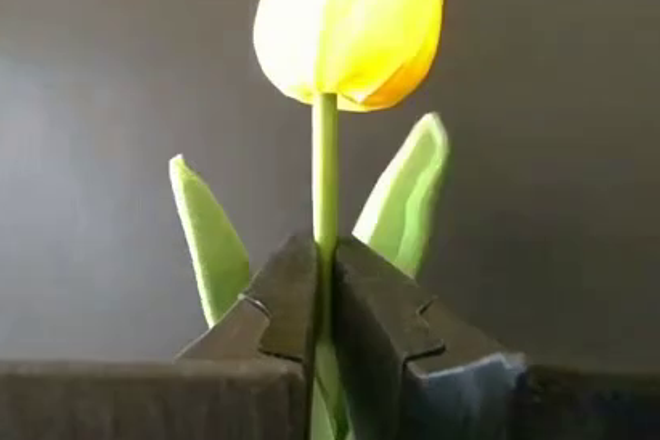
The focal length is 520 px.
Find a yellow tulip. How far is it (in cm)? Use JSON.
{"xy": [347, 26], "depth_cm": 8.6}
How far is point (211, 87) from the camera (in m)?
0.170
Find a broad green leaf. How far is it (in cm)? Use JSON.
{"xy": [394, 222], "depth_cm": 10.2}
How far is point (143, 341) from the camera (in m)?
0.169
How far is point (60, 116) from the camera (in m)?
0.190
